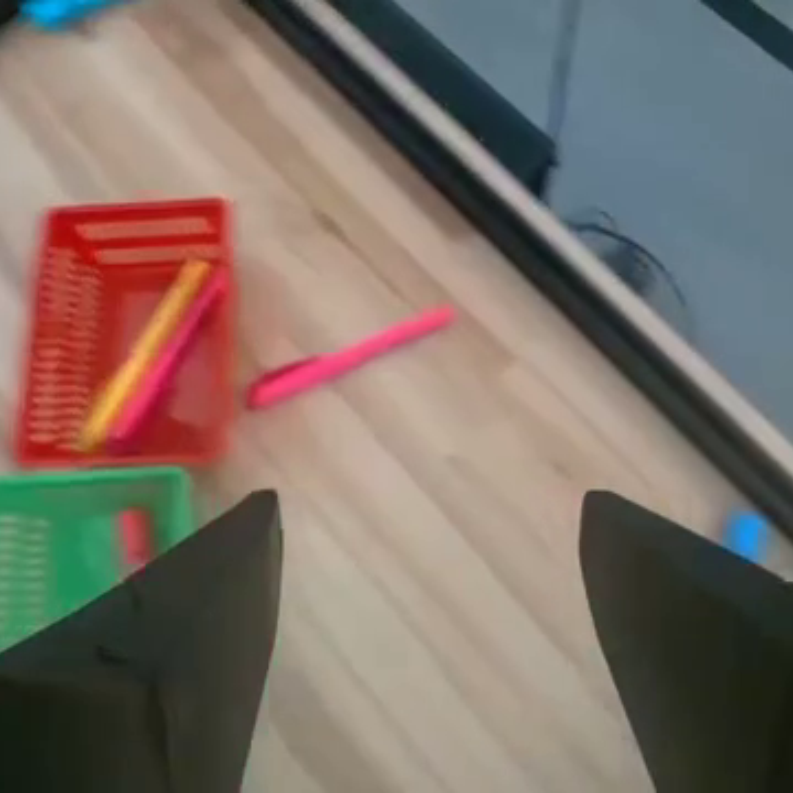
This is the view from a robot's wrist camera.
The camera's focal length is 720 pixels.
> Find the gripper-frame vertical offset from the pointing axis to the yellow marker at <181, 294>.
3.7cm down.
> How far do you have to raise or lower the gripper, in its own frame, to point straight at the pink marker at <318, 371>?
7.7cm down.
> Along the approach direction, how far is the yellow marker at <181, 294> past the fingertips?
Approximately 33.8cm.
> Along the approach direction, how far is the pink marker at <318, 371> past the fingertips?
Approximately 30.9cm.
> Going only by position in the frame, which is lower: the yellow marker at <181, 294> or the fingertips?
The fingertips.
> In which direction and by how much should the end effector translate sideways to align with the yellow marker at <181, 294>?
12.6cm left.
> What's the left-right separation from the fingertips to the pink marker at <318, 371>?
4.1cm left.
